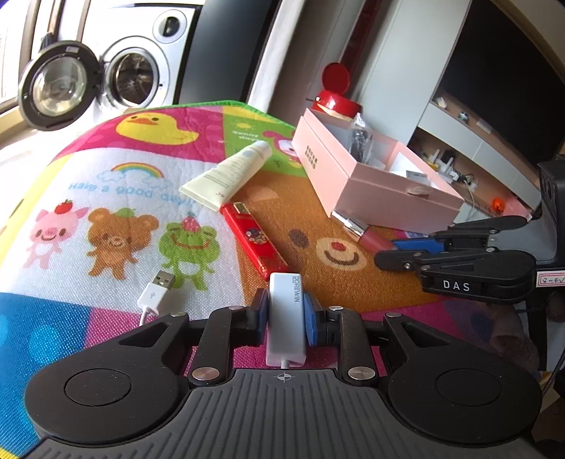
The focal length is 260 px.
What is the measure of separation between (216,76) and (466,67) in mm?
1648

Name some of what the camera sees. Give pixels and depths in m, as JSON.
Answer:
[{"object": "USB plug", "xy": [158, 293], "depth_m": 0.143}, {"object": "cartoon mat", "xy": [106, 198], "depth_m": 0.188}, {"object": "white DOREWIN adapter", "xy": [285, 318], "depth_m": 0.129}]

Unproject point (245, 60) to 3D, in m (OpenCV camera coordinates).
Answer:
(-0.170, -0.790, 1.023)

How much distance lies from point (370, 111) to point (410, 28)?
0.666 metres

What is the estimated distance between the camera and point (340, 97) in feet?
3.759

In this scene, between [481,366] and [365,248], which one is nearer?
[481,366]

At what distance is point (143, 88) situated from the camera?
1.193 metres

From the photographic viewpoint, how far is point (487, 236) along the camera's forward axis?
0.568 ft

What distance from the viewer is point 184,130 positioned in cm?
34.8

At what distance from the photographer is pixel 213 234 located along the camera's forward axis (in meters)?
0.207

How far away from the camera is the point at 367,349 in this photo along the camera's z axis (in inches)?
2.86

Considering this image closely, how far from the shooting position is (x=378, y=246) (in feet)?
0.791

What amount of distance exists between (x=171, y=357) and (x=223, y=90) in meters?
1.296

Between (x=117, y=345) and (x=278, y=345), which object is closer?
(x=117, y=345)

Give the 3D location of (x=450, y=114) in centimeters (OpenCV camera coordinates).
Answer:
(118.6, -83.2, 144.9)

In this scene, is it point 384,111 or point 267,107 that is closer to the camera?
point 267,107

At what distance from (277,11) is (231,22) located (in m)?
0.212

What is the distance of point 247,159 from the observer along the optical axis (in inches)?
10.93
